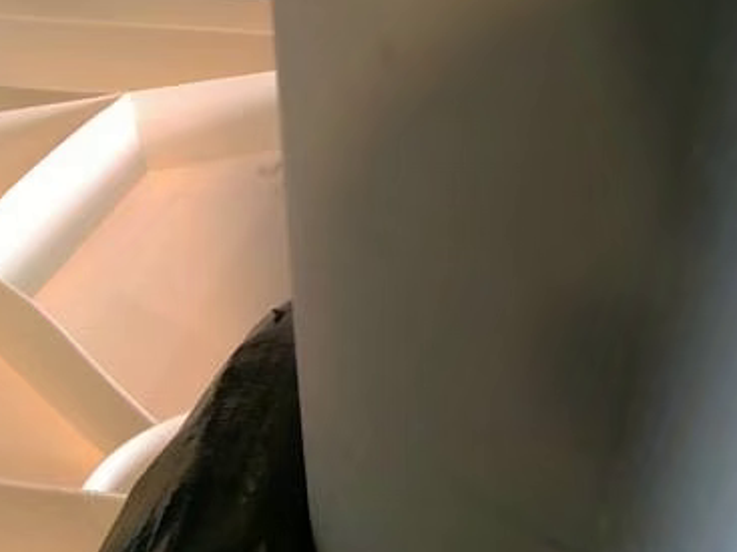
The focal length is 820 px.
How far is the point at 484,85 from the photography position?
1.84 inches

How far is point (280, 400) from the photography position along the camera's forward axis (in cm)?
6.9

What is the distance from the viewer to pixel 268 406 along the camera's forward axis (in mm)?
68

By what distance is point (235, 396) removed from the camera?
0.228ft

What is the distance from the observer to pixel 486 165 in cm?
4.9

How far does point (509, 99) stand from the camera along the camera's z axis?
4.7 centimetres

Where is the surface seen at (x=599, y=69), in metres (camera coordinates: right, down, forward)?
(0.013, -0.012, 0.044)

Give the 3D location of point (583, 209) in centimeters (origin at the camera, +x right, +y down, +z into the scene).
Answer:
(1.3, -0.4, 4.9)

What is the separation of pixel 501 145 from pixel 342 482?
0.086 ft

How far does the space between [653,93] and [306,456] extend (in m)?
0.037

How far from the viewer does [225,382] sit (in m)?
0.072

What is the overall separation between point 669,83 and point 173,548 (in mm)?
46

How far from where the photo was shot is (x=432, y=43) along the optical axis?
4.7 centimetres

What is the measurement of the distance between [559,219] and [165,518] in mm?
36

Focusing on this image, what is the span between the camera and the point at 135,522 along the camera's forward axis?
0.064 metres

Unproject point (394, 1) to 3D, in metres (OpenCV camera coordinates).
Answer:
(0.002, -0.016, 0.047)
